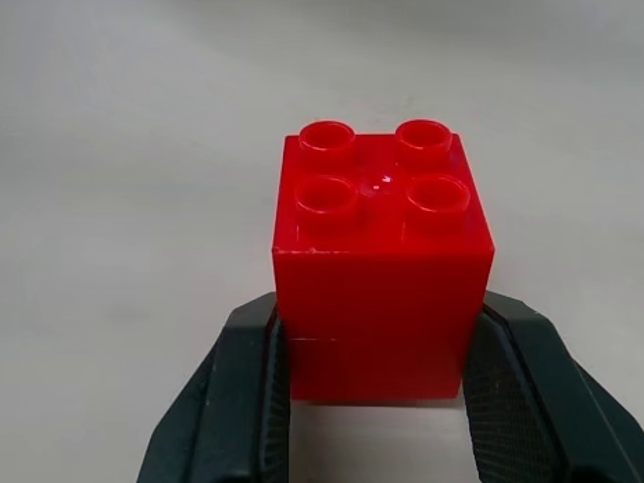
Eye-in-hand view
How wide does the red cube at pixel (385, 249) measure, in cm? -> 2.9
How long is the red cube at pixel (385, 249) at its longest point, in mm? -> 45
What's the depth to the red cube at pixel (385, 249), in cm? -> 7.3
